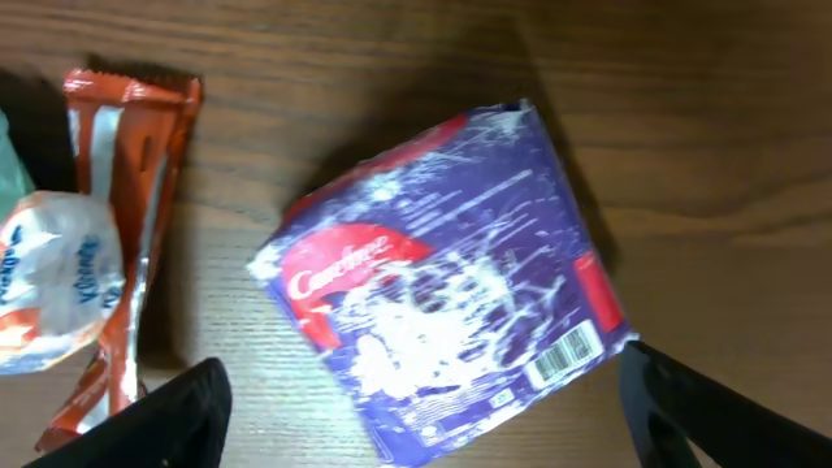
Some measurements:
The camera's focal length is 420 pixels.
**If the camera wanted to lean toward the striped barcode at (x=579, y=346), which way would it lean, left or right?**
Right

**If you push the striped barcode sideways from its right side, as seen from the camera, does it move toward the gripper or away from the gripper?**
Toward the gripper

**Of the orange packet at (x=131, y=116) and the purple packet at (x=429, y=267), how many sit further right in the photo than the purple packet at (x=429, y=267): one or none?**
None

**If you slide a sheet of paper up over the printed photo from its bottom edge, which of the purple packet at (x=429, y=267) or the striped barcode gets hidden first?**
The striped barcode

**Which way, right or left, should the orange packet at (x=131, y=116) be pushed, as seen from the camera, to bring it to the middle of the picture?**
Right

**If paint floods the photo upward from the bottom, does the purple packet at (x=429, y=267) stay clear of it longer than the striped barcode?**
Yes

